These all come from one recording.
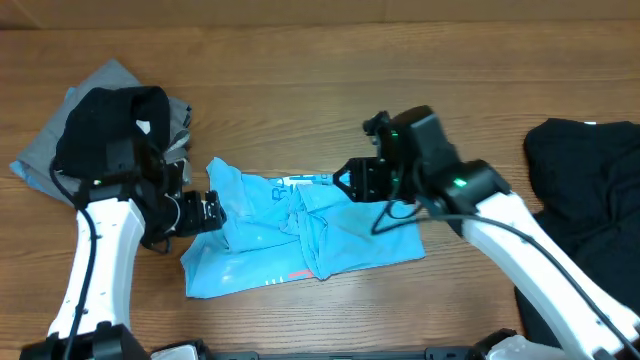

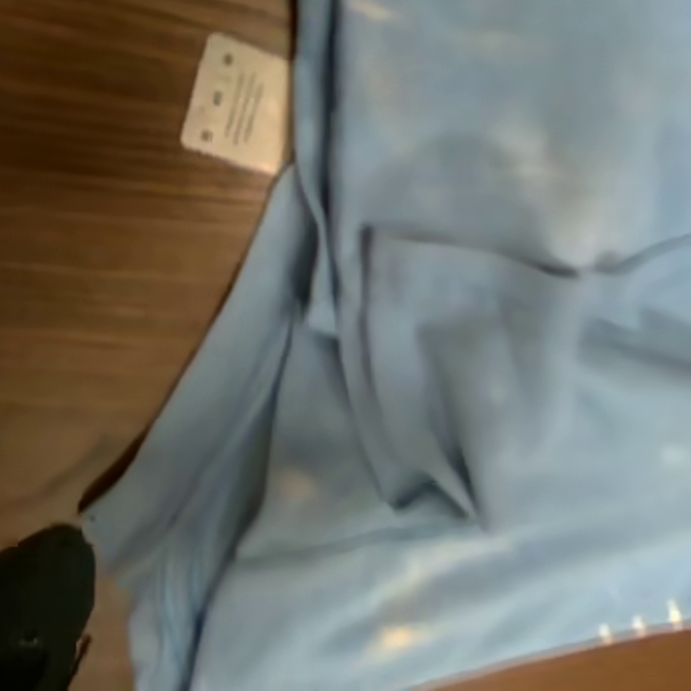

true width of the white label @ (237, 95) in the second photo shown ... 0.02 m
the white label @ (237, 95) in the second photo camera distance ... 0.15 m
